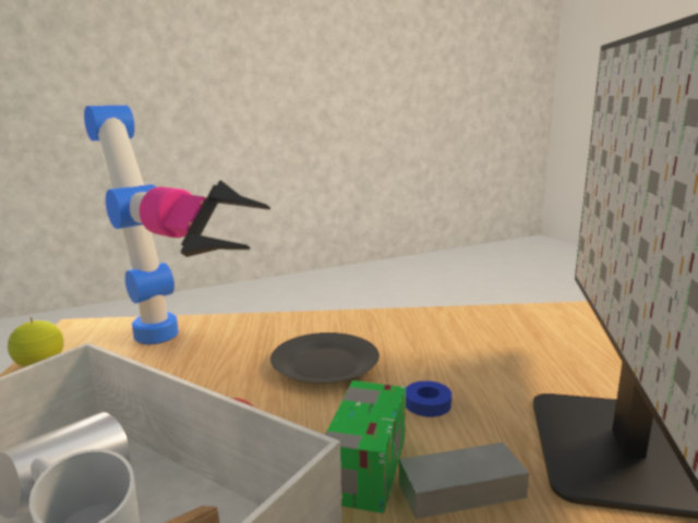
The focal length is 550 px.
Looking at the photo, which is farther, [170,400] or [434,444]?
[434,444]

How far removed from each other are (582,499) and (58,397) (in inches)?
24.82

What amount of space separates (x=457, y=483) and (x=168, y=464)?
342 mm

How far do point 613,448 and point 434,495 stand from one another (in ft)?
0.830

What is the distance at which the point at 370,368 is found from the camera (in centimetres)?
85.4

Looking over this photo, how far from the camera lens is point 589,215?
2.745 ft

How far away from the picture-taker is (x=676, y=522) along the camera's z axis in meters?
0.566

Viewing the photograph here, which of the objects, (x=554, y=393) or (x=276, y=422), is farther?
(x=554, y=393)

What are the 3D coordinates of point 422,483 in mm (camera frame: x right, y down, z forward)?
(78, 234, 579)

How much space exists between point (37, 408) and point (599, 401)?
0.738m

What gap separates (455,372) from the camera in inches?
34.46

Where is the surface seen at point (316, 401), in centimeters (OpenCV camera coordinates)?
(-4.7, 20.4, 79.7)

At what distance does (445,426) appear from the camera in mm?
733

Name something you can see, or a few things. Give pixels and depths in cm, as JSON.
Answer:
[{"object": "box", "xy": [369, 442], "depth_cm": 57.6}, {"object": "plate", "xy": [324, 356], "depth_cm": 92.3}]

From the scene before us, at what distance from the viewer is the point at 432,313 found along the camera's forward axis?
1.109 metres

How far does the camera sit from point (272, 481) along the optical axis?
0.570 meters

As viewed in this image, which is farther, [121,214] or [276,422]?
[121,214]

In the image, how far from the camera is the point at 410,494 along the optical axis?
1.916 ft
